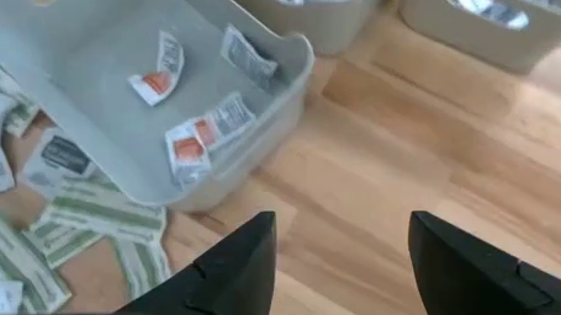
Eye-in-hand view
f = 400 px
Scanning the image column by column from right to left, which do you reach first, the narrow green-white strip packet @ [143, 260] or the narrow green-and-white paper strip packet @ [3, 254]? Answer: The narrow green-white strip packet.
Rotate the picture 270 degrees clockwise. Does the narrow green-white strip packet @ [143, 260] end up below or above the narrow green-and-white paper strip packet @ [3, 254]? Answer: Above.
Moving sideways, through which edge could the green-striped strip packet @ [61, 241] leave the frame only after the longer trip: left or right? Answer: Right.
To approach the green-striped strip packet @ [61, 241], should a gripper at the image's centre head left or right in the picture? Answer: Left.
